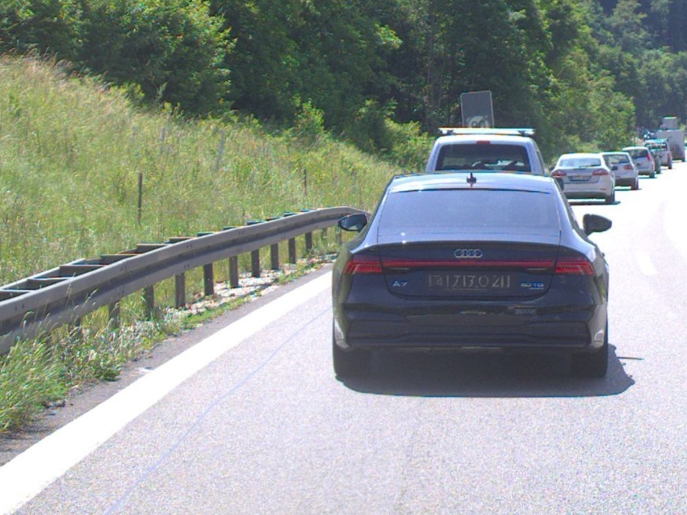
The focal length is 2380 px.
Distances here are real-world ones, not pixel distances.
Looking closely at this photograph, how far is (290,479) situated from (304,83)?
6855 cm

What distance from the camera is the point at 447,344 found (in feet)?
50.0

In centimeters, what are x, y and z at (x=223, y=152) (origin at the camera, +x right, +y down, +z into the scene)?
(-264, -229, 5250)

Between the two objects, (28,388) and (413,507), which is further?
(28,388)

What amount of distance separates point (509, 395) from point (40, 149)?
77.6ft

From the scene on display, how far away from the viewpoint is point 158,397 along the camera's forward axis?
49.8ft

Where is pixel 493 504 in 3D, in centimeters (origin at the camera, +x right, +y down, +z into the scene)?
(66, 108, 1049)

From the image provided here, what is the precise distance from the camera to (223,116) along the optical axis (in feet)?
208

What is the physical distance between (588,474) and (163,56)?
5718 centimetres

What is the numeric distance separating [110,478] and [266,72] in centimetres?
6413

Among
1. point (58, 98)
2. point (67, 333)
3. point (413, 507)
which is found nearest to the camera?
point (413, 507)

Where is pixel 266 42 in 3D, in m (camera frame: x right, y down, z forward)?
(-2.49, -6.87, 76.85)

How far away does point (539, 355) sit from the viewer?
1528cm

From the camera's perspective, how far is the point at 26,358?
43.8 ft

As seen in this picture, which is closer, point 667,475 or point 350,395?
point 667,475

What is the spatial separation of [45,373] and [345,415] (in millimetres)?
2005

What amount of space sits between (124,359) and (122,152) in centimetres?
2622

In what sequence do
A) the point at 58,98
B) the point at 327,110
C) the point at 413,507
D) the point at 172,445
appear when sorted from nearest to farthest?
the point at 413,507
the point at 172,445
the point at 58,98
the point at 327,110

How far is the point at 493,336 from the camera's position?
15157mm

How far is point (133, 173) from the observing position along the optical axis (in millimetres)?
40410

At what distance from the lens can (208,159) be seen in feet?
164

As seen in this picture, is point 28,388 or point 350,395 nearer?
point 28,388

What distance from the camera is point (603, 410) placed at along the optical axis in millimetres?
14461
